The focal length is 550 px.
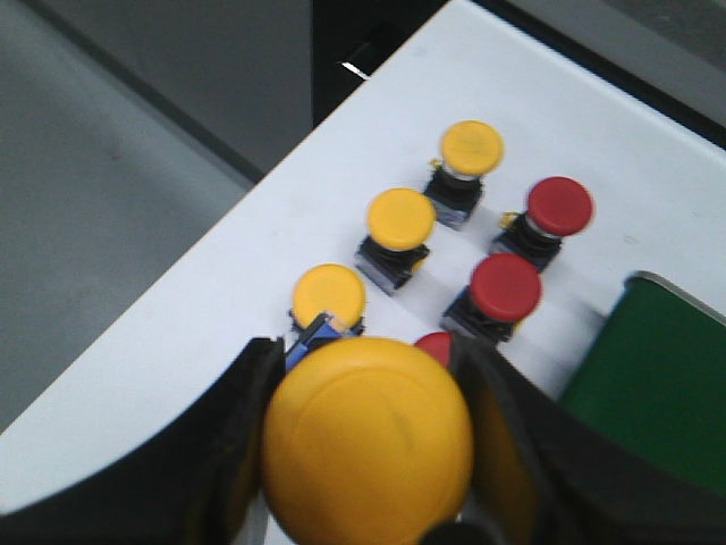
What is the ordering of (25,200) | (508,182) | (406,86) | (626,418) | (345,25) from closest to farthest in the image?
(626,418)
(508,182)
(406,86)
(345,25)
(25,200)

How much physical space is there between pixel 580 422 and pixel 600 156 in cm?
37.5

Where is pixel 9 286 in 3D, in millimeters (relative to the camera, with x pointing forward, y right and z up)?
(1164, -735, -81)

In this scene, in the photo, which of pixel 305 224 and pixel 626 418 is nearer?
pixel 626 418

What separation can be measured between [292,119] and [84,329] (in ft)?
2.08

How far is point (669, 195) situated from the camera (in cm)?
40.7

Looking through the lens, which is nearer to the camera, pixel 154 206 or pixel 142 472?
pixel 142 472

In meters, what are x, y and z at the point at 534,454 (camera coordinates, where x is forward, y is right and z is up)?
(0.080, 0.024, -0.030)

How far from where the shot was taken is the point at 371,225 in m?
0.30

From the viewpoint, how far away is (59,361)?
1.11m

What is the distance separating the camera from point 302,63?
0.74 metres

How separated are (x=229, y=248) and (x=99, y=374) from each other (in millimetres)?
108

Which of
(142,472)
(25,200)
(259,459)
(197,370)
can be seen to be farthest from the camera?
(25,200)

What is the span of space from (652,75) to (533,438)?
432mm

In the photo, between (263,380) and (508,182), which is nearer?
(263,380)

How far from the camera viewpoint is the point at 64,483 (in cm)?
30.8

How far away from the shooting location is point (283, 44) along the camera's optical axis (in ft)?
2.43

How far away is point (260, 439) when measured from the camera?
9.9 centimetres

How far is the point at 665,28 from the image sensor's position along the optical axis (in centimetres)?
39.3

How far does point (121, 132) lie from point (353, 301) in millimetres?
1232

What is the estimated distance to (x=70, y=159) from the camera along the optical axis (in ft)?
4.26

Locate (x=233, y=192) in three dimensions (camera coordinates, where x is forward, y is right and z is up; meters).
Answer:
(1.280, -0.301, 0.126)

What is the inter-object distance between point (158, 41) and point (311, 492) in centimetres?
107.8
